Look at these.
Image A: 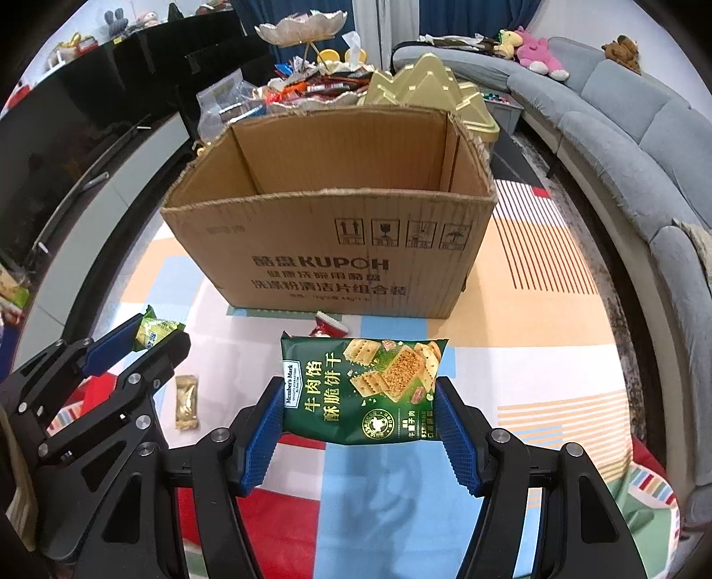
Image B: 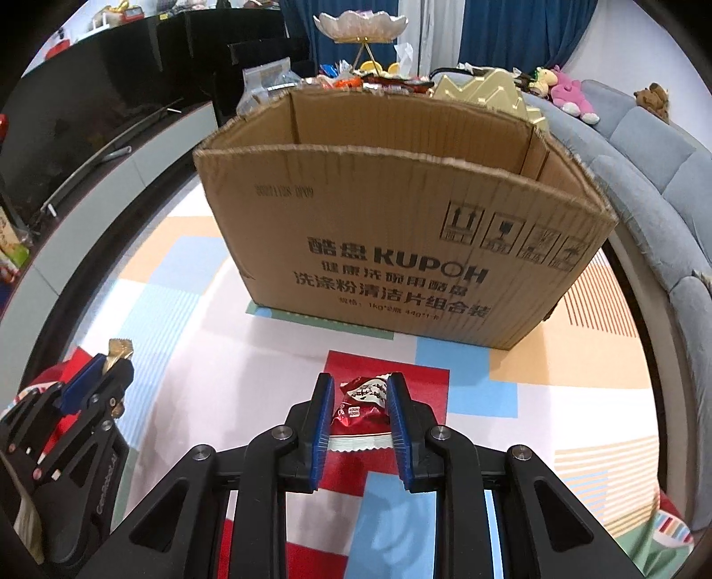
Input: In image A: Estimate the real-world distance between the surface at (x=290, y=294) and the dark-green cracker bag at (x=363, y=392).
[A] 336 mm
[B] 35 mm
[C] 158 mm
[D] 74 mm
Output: [C]
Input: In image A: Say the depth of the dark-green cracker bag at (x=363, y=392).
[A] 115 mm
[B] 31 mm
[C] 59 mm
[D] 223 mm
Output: [A]
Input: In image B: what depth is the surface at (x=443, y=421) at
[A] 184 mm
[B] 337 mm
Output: [A]
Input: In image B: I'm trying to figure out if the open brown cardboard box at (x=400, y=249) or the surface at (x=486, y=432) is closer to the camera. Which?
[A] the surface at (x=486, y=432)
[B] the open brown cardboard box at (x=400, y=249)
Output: [B]
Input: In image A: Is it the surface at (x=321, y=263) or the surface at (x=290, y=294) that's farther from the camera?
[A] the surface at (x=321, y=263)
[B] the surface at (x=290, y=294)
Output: [B]
